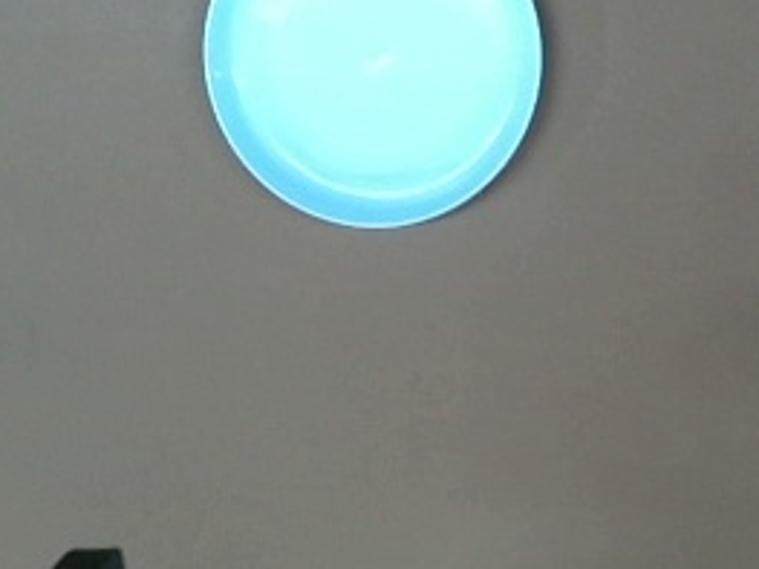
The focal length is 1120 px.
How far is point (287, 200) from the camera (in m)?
0.622
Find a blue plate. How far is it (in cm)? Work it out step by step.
Location: (373, 38)
Edge pixels: (206, 54), (541, 54)
Apparent size = 541 - 206 = 335 px
Physical size ≈ 18.5 cm
Distance from the camera = focal length × physical size / apparent size = 1120 × 18.5 / 335 = 61.9 cm
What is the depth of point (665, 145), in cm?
61.2
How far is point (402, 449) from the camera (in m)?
0.655
